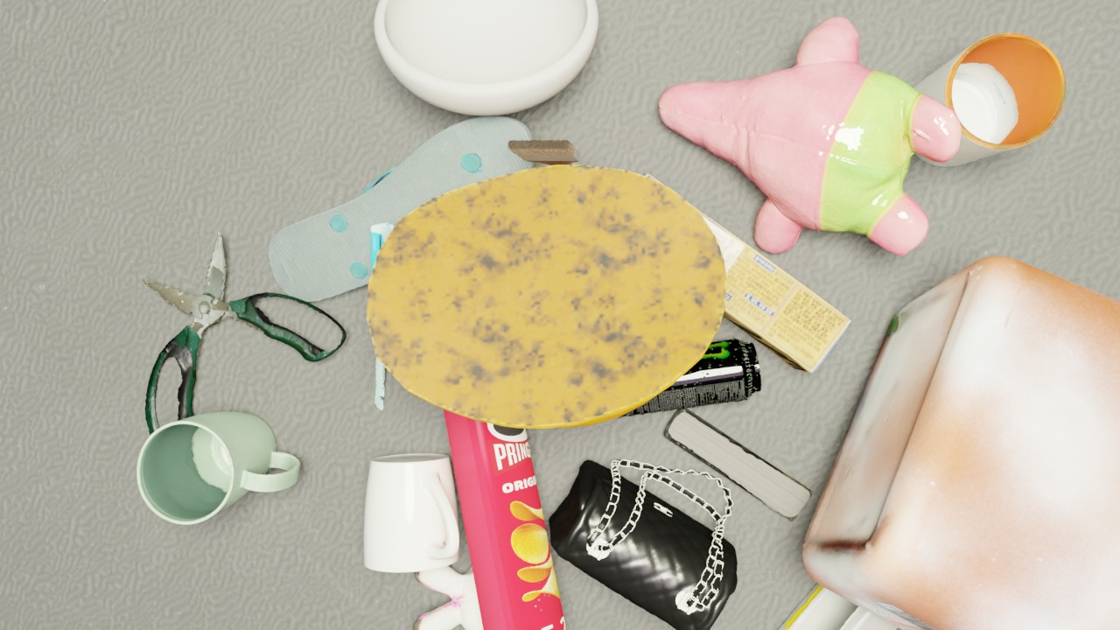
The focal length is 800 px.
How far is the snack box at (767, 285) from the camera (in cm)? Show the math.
Edge pixels: (702, 216), (850, 322)
Real span ≈ 15.2 cm
Span in pixels = √((850 - 702)² + (322 - 216)²) = 182 px
Distance from the camera = focal length · real span / span in pixels = 800 · 15.2 / 182 = 66.8 cm
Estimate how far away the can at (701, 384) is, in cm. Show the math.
Edge pixels: (633, 410), (755, 392)
Real span ≈ 10.4 cm
Span in pixels = √((755 - 633)² + (410 - 392)²) = 123 px
Distance from the camera = focal length · real span / span in pixels = 800 · 10.4 / 123 = 67.6 cm
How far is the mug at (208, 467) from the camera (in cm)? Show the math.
Edge pixels: (139, 491), (275, 437)
Real span ≈ 12.5 cm
Span in pixels = √((275 - 139)² + (491 - 437)²) = 146 px
Distance from the camera = focal length · real span / span in pixels = 800 · 12.5 / 146 = 68.5 cm
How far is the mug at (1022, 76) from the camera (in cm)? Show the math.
Edge pixels: (921, 92), (1054, 53)
Real span ≈ 10.7 cm
Span in pixels = √((1054 - 921)² + (92 - 53)²) = 139 px
Distance from the camera = focal length · real span / span in pixels = 800 · 10.7 / 139 = 61.6 cm
